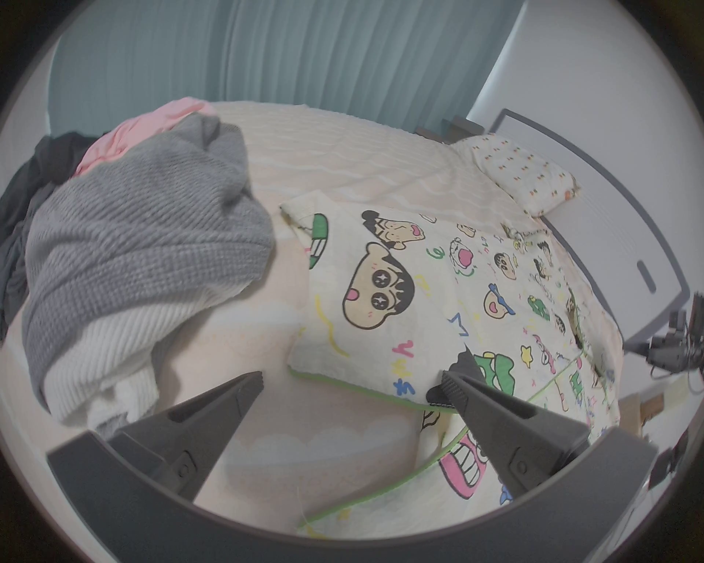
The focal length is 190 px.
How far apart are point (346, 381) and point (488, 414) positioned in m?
0.067

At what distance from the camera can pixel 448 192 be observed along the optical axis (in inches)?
13.08

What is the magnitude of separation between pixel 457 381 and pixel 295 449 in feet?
0.272

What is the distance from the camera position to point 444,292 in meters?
0.144

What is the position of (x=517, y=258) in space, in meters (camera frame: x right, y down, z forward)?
(0.280, -0.038, 0.255)

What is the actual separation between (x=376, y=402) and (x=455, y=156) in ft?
3.473

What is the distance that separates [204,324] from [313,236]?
9.6cm

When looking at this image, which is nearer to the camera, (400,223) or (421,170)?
(400,223)

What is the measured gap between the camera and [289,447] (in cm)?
7.1

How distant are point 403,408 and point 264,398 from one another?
76 mm

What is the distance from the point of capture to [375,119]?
1048 millimetres

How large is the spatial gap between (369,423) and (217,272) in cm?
10.9

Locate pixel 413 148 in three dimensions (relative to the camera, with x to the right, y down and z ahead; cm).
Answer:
(21.8, -46.3, 56.0)

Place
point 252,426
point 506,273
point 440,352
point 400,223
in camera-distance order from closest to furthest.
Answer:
point 252,426
point 440,352
point 400,223
point 506,273

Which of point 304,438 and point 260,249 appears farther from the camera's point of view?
point 260,249

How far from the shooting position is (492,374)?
11.6cm

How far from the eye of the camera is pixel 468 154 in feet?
2.645

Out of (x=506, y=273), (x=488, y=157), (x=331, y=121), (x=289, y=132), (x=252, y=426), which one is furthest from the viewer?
(x=488, y=157)

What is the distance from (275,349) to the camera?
99 millimetres

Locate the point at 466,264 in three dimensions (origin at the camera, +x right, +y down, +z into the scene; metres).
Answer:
(0.123, -0.018, 0.182)

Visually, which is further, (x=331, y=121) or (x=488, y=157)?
(x=488, y=157)

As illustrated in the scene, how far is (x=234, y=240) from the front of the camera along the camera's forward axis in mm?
89

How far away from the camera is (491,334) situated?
14.1 cm
